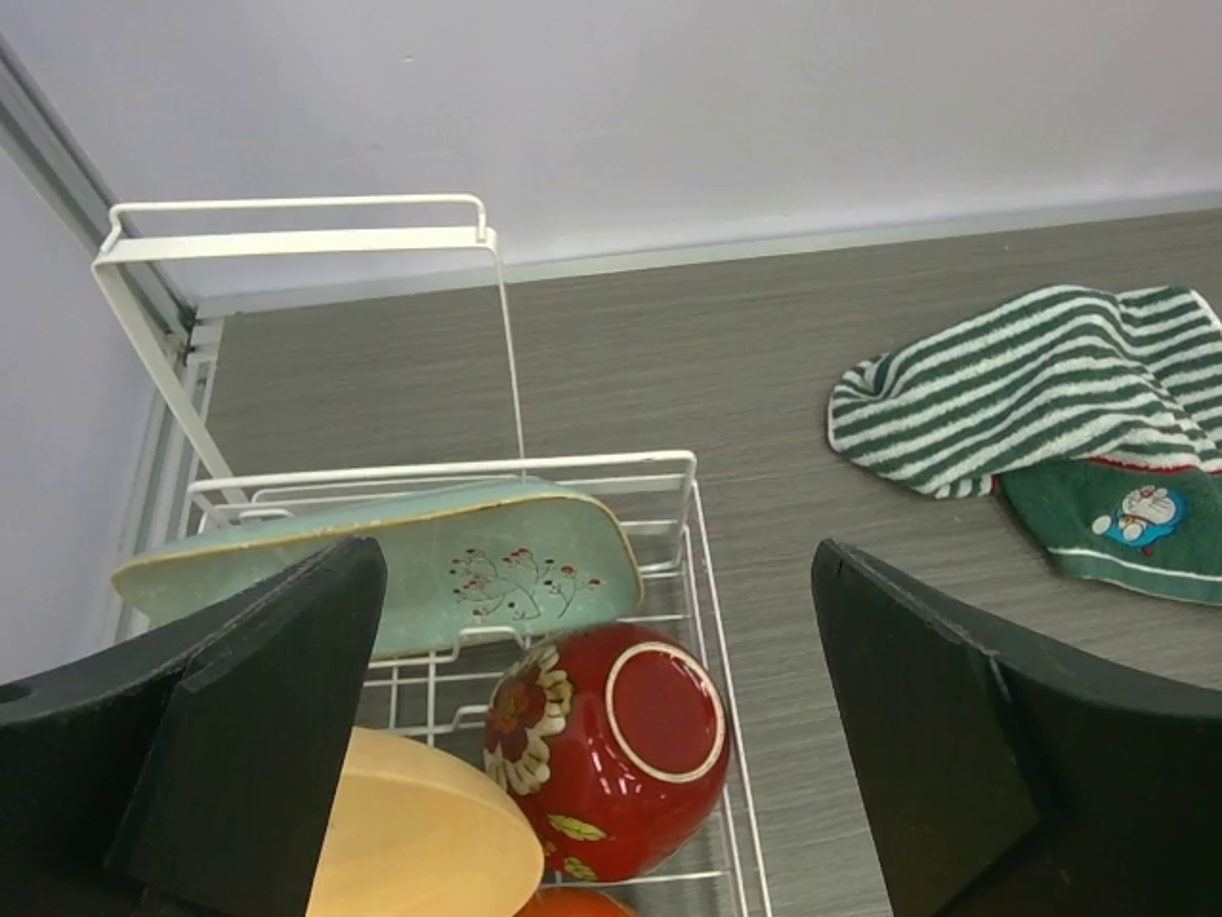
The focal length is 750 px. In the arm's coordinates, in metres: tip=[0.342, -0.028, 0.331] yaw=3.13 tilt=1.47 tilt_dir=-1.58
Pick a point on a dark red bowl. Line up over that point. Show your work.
Dark red bowl: at (608, 730)
Where the gripper would land: (610, 759)
Gap right in the image: about -0.001 m
Gap up in the image: about 0.010 m
Image right, in the arm's axes = (cos(yaw), sin(yaw)) = (cos(3.13), sin(3.13)) = (-1.000, 0.012)
Image up, in the arm's axes = (-sin(yaw), cos(yaw)) = (-0.012, -1.000)
Move = gap right * image right + gap up * image up = -0.001 * (-1.000, 0.012) + 0.010 * (-0.012, -1.000) = (0.001, -0.010) m
New position = tip + move = (0.342, -0.028) + (0.001, -0.010) = (0.343, -0.038) m
Length of the move = sqrt(0.001^2 + (-0.010)^2) = 0.010 m
Lined up before the move (within 0.02 m)? 0.010 < 0.02, so yes
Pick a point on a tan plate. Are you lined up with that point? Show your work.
Tan plate: at (426, 839)
Where the gripper would land: (610, 759)
Gap right in the image: about -0.068 m
Gap up in the image: about -0.030 m
Image right, in the arm's axes = (cos(yaw), sin(yaw)) = (cos(3.13), sin(3.13)) = (-1.000, 0.012)
Image up, in the arm's axes = (-sin(yaw), cos(yaw)) = (-0.012, -1.000)
Move = gap right * image right + gap up * image up = -0.068 * (-1.000, 0.012) + (-0.030) * (-0.012, -1.000) = (0.068, 0.029) m
New position = tip + move = (0.342, -0.028) + (0.068, 0.029) = (0.410, 0.001) m
Length of the move = sqrt(0.068^2 + 0.029^2) = 0.074 m
Lined up (within 0.02 m)? 0.074 >= 0.02, so no
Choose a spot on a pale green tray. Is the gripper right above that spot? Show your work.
Pale green tray: at (527, 554)
Where the gripper would land: (610, 759)
Gap right in the image: about -0.038 m
Gap up in the image: about 0.094 m
Image right, in the arm's axes = (cos(yaw), sin(yaw)) = (cos(3.13), sin(3.13)) = (-1.000, 0.012)
Image up, in the arm's axes = (-sin(yaw), cos(yaw)) = (-0.012, -1.000)
Move = gap right * image right + gap up * image up = -0.038 * (-1.000, 0.012) + 0.094 * (-0.012, -1.000) = (0.037, -0.094) m
New position = tip + move = (0.342, -0.028) + (0.037, -0.094) = (0.379, -0.122) m
Length of the move = sqrt(0.037^2 + (-0.094)^2) = 0.101 m
Lined up (within 0.02 m)? 0.101 >= 0.02, so no
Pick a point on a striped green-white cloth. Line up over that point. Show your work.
Striped green-white cloth: at (1072, 371)
Where the gripper would land: (610, 759)
Gap right in the image: about 0.296 m
Gap up in the image: about 0.243 m
Image right, in the arm's axes = (cos(yaw), sin(yaw)) = (cos(3.13), sin(3.13)) = (-1.000, 0.012)
Image up, in the arm's axes = (-sin(yaw), cos(yaw)) = (-0.012, -1.000)
Move = gap right * image right + gap up * image up = 0.296 * (-1.000, 0.012) + 0.243 * (-0.012, -1.000) = (-0.299, -0.239) m
New position = tip + move = (0.342, -0.028) + (-0.299, -0.239) = (0.043, -0.267) m
Length of the move = sqrt((-0.299)^2 + (-0.239)^2) = 0.383 m
Lined up before the move (within 0.02 m)? 0.383 >= 0.02, so no
